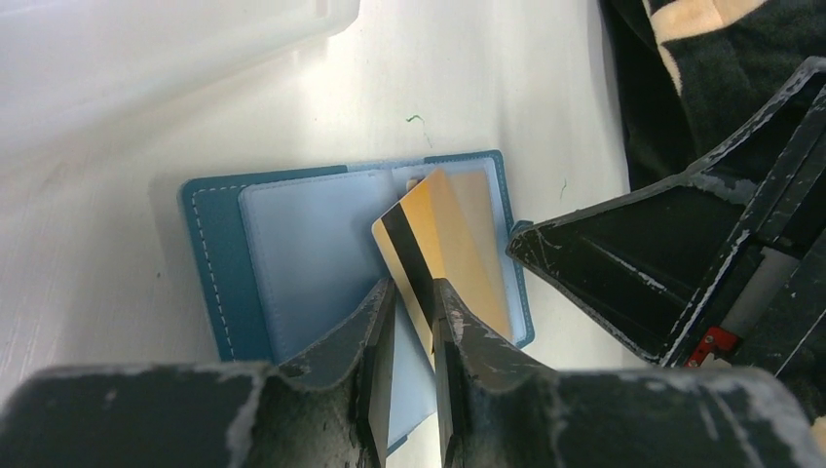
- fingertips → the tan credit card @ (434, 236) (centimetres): 2.8
